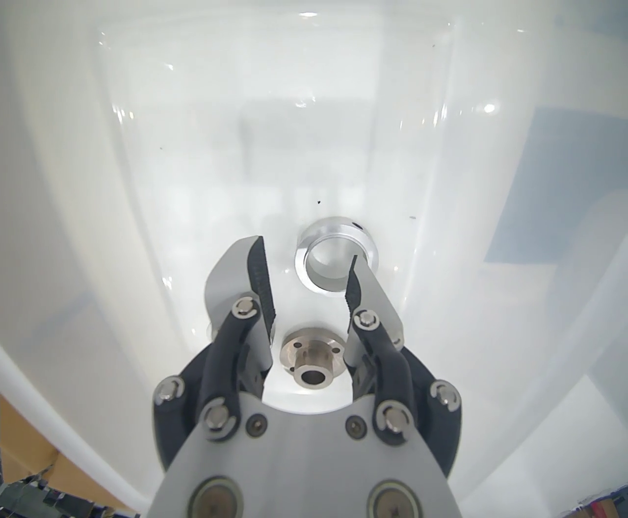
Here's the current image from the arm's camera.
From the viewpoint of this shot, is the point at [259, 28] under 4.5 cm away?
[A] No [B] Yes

A

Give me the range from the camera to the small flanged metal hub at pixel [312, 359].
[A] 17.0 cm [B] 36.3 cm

A

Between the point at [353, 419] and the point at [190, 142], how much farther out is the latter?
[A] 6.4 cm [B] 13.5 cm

A

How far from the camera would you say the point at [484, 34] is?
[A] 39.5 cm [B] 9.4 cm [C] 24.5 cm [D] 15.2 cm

B

